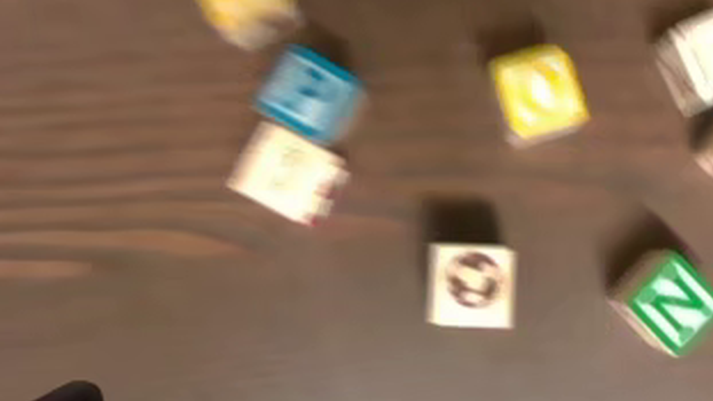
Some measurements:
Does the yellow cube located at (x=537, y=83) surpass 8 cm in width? no
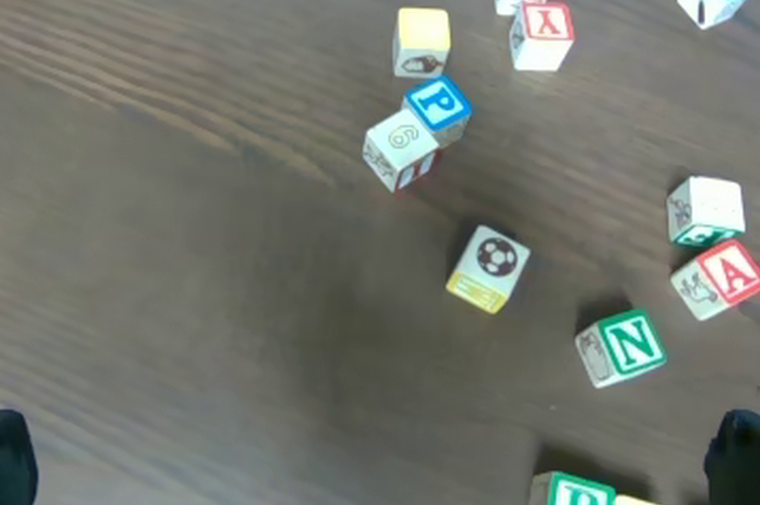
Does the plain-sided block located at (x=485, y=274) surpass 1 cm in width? yes
